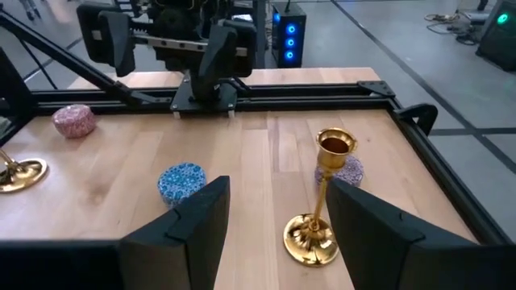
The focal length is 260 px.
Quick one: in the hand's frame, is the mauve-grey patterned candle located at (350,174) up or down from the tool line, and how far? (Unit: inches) 4.0 in down
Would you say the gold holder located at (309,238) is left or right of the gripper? right
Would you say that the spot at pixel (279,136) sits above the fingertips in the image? yes
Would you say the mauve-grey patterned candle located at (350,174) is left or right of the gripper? right
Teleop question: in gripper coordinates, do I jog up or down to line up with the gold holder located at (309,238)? down
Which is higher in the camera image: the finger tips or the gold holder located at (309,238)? the finger tips
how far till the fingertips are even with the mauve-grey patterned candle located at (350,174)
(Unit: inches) 8.2 in
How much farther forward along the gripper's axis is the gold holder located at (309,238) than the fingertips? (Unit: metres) 0.152 m
